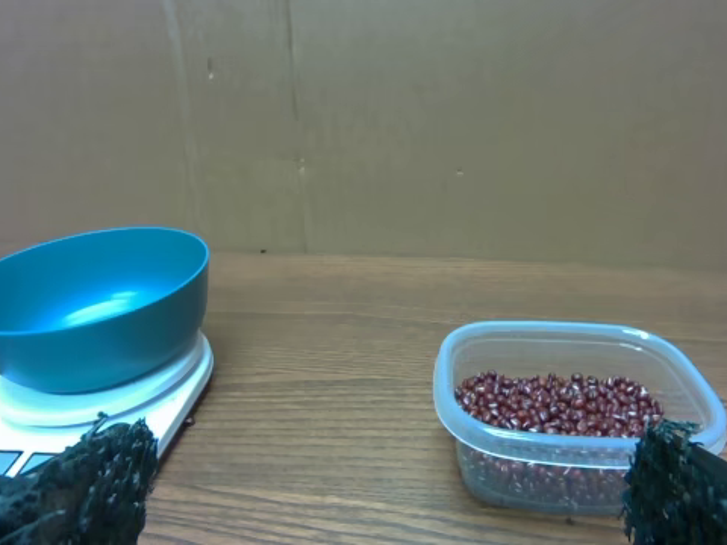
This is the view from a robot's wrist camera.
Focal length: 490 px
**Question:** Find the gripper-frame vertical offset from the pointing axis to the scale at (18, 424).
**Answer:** 15.4 cm down.

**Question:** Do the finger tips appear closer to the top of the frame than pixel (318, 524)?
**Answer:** Yes.

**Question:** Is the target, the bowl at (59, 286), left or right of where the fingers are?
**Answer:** Left.

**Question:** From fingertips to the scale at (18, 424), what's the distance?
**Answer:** 34.2 cm.

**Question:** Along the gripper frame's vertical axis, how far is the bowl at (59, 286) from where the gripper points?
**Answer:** 11.0 cm down.

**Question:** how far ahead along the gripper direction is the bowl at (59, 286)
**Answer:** 28.9 cm.

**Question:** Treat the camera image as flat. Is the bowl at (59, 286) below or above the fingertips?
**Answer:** Above.

